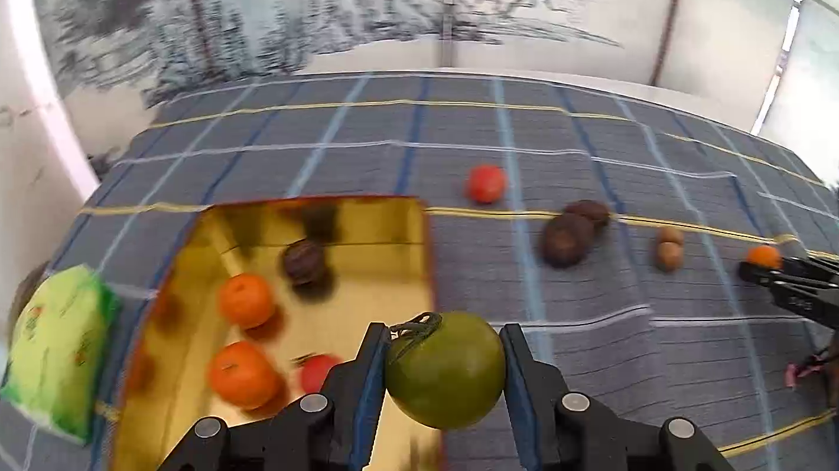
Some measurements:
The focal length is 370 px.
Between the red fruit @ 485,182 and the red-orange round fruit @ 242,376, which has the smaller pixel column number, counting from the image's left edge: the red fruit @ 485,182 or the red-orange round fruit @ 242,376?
the red-orange round fruit
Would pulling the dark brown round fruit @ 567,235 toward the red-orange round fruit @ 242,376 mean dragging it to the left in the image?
yes
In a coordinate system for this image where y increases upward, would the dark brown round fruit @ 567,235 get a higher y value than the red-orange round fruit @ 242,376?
yes
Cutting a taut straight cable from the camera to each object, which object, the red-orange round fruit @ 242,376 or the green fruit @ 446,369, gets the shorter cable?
the green fruit
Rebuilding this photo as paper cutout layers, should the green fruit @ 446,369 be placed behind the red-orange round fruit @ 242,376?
no
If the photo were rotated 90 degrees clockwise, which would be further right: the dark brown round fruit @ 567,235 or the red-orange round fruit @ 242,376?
the dark brown round fruit
